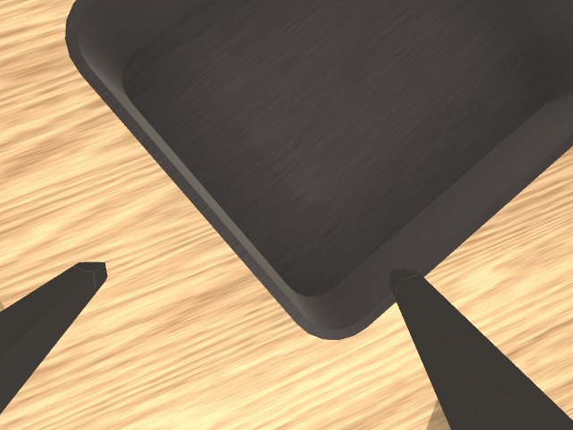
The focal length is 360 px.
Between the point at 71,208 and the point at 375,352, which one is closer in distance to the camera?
the point at 71,208

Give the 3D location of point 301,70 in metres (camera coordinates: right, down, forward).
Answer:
(0.007, -0.065, 0.162)

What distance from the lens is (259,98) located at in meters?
0.161

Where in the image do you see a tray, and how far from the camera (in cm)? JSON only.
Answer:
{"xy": [338, 125], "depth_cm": 16.6}

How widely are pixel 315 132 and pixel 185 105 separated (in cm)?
5.9

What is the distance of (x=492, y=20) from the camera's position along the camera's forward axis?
17.2 cm

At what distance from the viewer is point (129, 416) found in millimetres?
164

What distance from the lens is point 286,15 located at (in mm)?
160

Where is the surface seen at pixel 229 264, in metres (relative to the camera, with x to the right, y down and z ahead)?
(-0.026, 0.023, 0.166)

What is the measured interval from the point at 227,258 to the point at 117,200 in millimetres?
54

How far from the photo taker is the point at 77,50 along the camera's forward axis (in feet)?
0.366

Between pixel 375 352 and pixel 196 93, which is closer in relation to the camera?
pixel 196 93

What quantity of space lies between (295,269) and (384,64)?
103 millimetres

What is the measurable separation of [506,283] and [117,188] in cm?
19.3

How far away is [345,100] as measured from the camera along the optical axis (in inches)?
6.51

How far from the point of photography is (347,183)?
168mm

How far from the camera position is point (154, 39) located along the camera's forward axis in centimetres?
15.4
